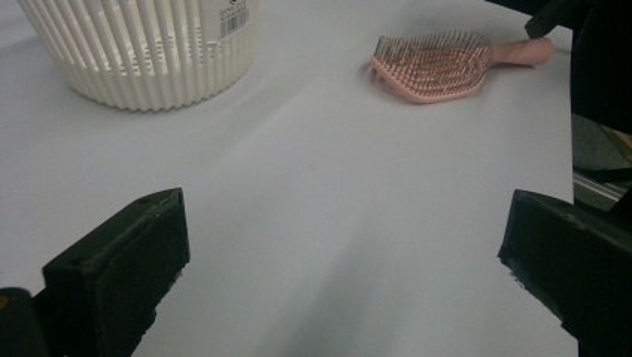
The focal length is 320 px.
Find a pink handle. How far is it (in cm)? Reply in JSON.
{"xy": [528, 52], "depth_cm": 33.8}
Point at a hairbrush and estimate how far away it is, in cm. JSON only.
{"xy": [433, 66], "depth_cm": 30.8}
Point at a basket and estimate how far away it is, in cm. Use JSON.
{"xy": [148, 55], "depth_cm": 19.2}
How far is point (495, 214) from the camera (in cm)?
21.4
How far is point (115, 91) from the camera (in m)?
0.21
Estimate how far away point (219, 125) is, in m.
0.23
